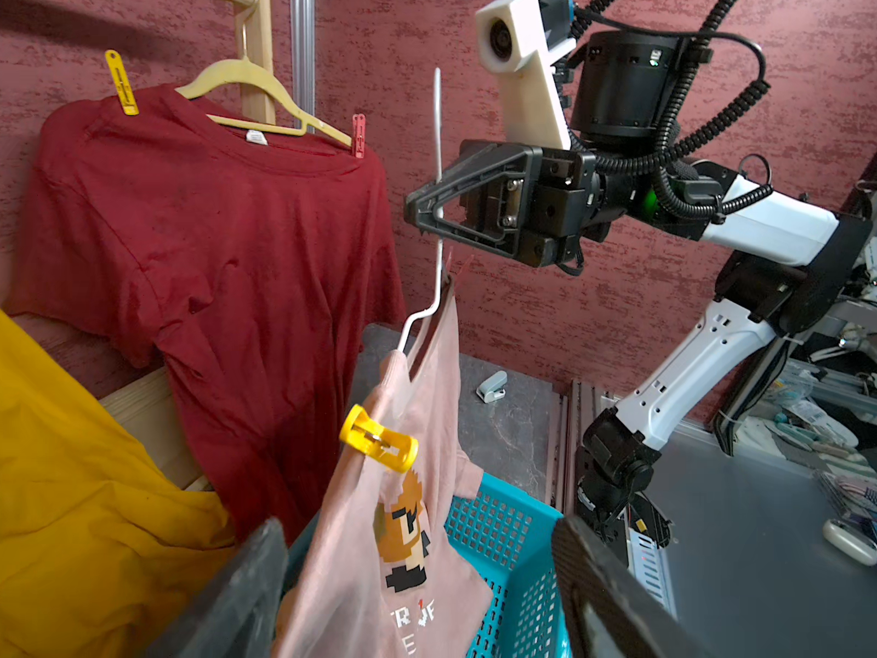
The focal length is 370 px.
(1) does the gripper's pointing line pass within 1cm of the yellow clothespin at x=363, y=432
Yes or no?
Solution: No.
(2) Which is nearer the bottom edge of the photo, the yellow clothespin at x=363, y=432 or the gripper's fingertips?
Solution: The gripper's fingertips.
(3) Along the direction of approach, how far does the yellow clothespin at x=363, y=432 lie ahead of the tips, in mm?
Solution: 53mm.
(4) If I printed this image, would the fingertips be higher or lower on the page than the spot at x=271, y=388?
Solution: Lower.
